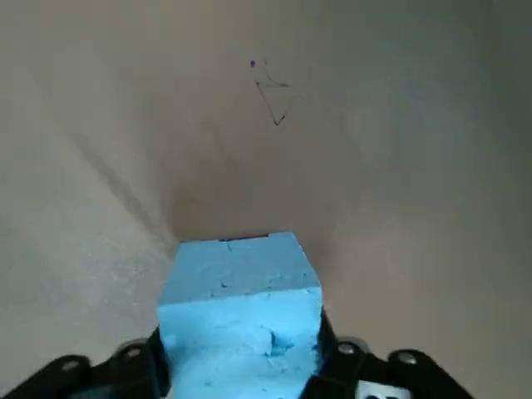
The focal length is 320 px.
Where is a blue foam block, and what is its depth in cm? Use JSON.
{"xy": [238, 311], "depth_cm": 11.5}
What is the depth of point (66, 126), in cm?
14.7
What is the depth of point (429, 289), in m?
0.19
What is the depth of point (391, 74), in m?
0.16
